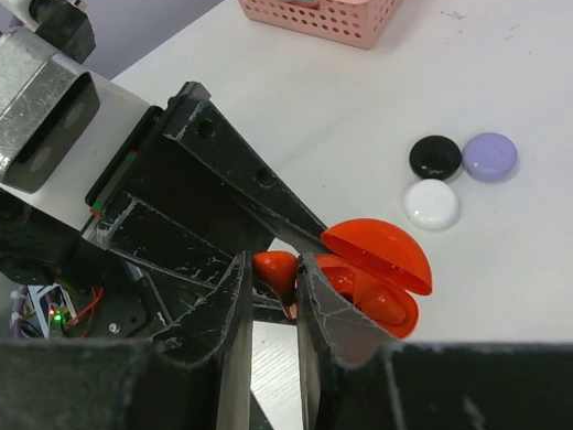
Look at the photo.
What's nearer the camera in this picture, point <45, 159> or point <280, 385>?
point <45, 159>
What margin of depth does point <511, 136> have over point <261, 208>? Measure in m. Just the number.
0.242
From where this photo was taken, how far away is point <114, 122>? Measure in m. Just the number.
0.167
quick q: point <366, 199> farther from cam than point <20, 195>? Reply YES or NO.
YES.
